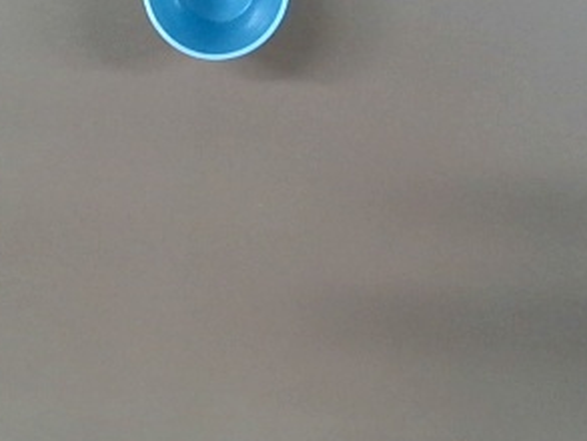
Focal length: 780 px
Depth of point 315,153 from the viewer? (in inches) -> 21.5
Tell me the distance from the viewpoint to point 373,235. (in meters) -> 0.566
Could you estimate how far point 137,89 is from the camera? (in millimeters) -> 527
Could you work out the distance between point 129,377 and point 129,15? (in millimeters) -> 272
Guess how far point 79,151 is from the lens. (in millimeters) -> 538
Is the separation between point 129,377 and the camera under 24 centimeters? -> no
